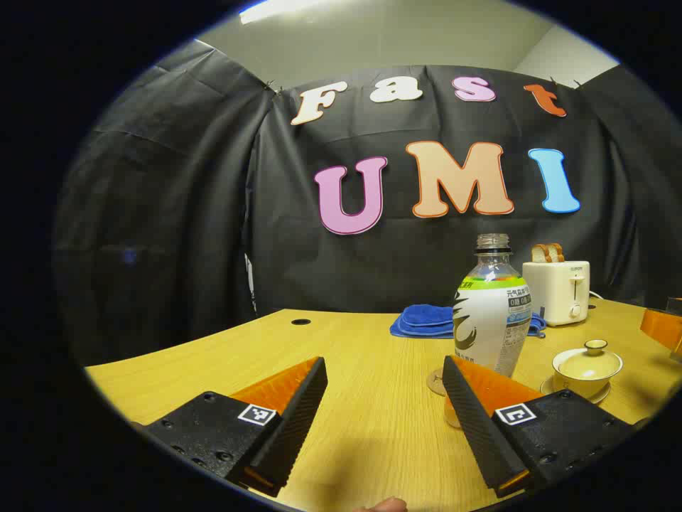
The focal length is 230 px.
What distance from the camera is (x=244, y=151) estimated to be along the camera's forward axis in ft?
2.59

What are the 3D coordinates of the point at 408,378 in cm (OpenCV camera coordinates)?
(8.2, 18.9, 25.6)

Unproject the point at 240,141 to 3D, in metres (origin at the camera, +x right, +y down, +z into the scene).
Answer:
(-0.447, -0.531, 0.775)

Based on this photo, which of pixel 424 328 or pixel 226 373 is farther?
pixel 424 328

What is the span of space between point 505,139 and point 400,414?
982mm

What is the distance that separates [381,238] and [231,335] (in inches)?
21.57

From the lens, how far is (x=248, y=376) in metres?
0.28

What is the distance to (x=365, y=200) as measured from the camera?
2.497 ft

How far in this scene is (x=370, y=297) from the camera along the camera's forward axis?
2.418ft

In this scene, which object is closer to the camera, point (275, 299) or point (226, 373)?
point (226, 373)

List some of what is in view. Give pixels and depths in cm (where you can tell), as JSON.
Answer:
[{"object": "bottle", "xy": [492, 305], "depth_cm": 12.5}, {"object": "folded blue towel", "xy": [427, 320], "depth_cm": 45.1}, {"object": "teacup", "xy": [587, 368]}, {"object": "toaster", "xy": [557, 291], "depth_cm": 30.3}]

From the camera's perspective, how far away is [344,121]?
825 millimetres

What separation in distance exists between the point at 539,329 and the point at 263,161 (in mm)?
1061

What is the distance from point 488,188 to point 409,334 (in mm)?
586

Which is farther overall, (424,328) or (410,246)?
(410,246)

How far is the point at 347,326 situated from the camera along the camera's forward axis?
540mm

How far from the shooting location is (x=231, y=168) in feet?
2.47

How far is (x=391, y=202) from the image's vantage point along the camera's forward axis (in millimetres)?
721
